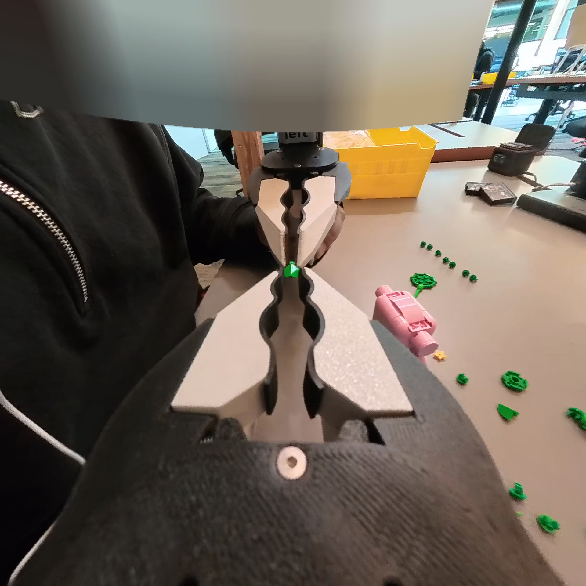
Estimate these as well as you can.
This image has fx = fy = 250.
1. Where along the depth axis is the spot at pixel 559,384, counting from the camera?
Roughly 19.7 centimeters.
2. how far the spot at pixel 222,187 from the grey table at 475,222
It comes to 327.3 centimeters.
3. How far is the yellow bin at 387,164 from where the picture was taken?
It's roughly 47.1 centimeters from the lens.
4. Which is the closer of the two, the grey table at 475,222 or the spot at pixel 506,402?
The spot at pixel 506,402 is nearer.
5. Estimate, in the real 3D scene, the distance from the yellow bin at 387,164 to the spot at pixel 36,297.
Just about 52.7 centimeters.
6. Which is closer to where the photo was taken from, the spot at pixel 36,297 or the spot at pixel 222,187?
Should be the spot at pixel 36,297.
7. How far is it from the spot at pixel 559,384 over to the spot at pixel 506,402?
roughly 5.0 centimeters
